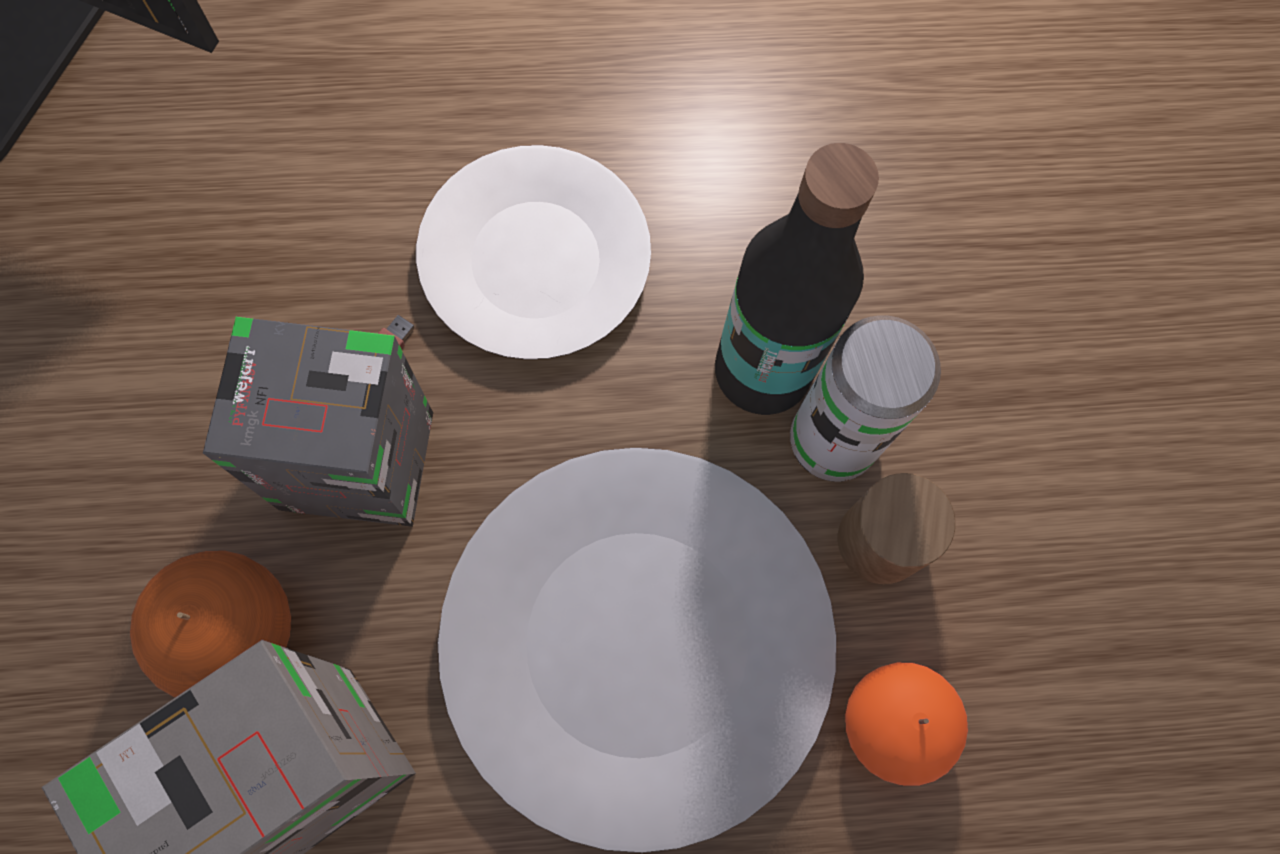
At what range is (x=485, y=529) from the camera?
61.1 cm

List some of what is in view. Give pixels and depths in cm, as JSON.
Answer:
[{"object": "plate", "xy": [533, 252], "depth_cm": 67.9}]

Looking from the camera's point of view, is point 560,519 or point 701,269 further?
point 701,269

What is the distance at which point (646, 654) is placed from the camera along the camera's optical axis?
0.611 meters

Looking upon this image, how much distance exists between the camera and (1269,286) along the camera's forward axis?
69.2 centimetres

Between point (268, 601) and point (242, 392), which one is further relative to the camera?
point (268, 601)

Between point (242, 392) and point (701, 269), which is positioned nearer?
point (242, 392)

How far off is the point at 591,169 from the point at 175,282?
0.265 m

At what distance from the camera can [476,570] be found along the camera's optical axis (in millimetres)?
608

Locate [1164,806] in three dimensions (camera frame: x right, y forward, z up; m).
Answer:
(0.287, 0.599, -0.208)

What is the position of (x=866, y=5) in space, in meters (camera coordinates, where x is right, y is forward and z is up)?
(0.154, 0.743, 0.286)

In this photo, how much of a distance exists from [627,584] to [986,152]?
14.45 inches

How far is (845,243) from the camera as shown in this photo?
475 mm

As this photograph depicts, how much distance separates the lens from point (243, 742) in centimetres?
43.7

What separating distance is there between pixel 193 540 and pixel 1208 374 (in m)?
0.614

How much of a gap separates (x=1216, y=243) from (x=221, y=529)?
2.091 ft

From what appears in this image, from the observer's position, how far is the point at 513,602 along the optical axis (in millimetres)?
613

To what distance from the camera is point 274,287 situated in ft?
2.203
